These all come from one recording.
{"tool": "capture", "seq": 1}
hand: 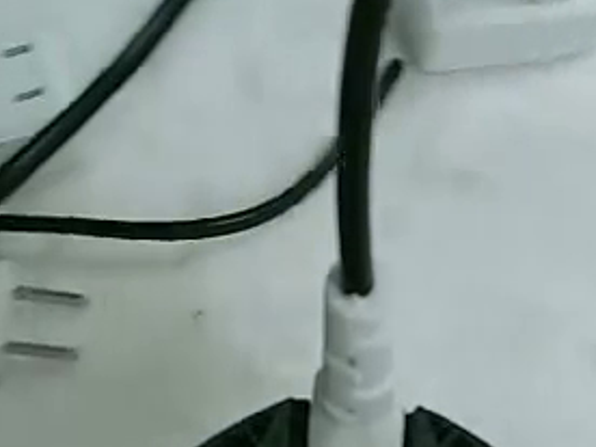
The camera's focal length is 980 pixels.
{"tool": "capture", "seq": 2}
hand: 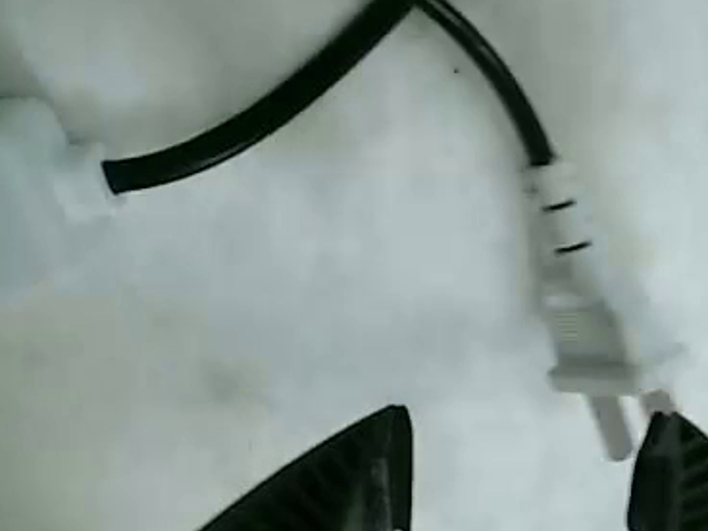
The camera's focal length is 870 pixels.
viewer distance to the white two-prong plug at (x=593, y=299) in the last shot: 15 centimetres.
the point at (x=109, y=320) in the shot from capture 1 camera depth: 22 centimetres.
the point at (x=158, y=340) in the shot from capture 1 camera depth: 22 centimetres.
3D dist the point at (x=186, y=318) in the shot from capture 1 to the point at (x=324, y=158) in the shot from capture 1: 5 centimetres.
